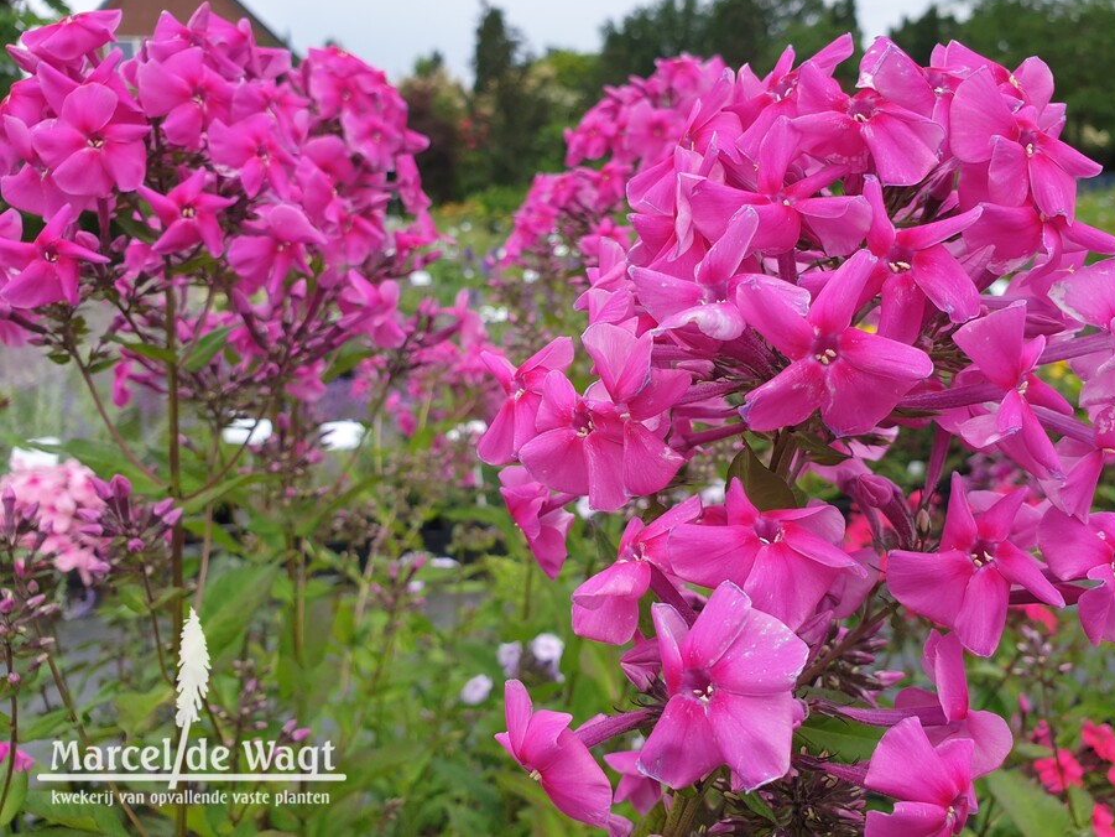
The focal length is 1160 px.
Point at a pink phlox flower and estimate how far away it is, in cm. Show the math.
Pixel: (724, 693)
Edges: (712, 770), (739, 589)
Span in the image = sqrt((739 - 712)^2 + (770 - 589)^2) = 183 px
Real span ≈ 3.2 cm
Distance from the camera = focal length * real span / span in the image = 1160 * 3.2 / 183 = 20.3 cm
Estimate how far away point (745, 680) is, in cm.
20.1
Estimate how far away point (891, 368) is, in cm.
20.6
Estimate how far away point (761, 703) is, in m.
0.202
